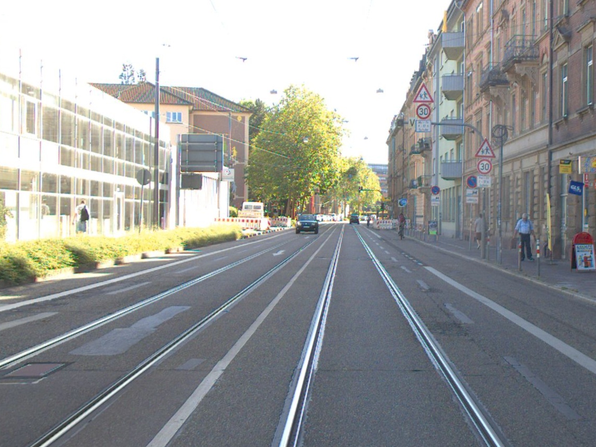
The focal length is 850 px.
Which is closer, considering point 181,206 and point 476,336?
point 476,336

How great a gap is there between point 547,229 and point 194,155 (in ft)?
113

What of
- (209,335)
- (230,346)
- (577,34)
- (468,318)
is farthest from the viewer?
(577,34)

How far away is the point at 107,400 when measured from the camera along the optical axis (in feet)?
23.7

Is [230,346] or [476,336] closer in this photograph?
[230,346]

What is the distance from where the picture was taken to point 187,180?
61.3 metres

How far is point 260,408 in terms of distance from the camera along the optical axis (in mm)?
6914

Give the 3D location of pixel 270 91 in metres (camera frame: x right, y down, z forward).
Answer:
(-1.69, -7.82, 53.18)

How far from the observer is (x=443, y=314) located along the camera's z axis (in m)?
13.3

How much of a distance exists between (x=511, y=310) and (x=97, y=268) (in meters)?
13.6

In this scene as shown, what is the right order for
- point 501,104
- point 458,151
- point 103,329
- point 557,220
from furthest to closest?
point 458,151, point 501,104, point 557,220, point 103,329

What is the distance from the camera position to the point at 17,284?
18.8m

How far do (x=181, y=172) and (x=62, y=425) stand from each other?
55.4 meters

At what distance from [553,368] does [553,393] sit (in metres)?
1.29

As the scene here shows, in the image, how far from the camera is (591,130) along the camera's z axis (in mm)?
25840

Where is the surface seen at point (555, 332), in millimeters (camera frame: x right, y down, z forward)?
(3545, 1441, 11490)

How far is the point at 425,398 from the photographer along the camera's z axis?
7193mm

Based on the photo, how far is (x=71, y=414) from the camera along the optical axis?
21.6ft

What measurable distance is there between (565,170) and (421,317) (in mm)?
17441

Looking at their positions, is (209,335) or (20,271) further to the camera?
(20,271)

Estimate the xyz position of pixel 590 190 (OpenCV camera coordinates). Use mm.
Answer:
(9293, -1017, 26325)

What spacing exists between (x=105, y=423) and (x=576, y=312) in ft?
33.3

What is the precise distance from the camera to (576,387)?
25.2 ft
